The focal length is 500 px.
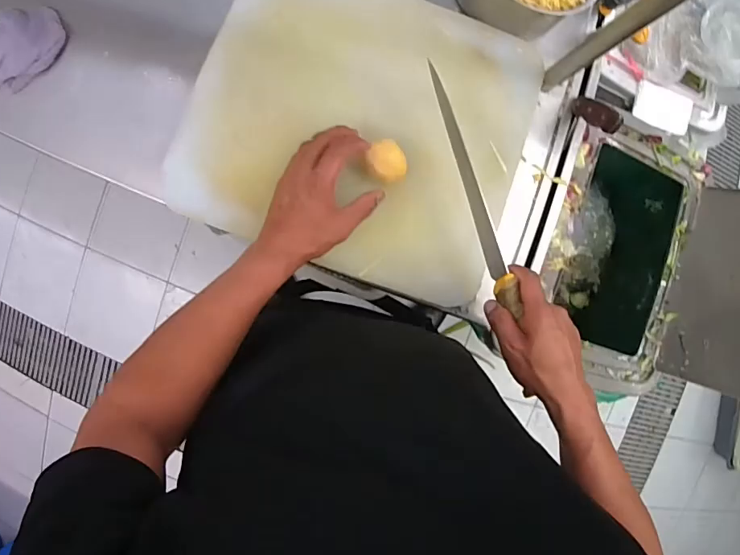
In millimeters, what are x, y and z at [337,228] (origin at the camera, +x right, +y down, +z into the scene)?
(-33, -49, 497)

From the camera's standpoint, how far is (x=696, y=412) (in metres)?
1.585

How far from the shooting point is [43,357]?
57.60 inches

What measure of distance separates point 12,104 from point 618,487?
879mm

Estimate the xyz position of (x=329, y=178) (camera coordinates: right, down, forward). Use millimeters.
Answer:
(-40, -96, 476)

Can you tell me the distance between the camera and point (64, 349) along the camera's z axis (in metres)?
1.538

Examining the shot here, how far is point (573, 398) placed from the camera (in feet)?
1.406

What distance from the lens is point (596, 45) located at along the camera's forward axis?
0.448 m

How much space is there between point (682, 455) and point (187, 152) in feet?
6.741

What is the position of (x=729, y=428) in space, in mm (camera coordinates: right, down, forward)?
(1378, 632, 1495)

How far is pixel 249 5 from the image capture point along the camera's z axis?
1.679ft

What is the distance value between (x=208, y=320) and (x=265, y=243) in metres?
0.107

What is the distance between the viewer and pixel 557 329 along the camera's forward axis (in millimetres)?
448

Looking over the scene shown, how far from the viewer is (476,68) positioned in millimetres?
544

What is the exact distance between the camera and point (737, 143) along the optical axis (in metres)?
1.587
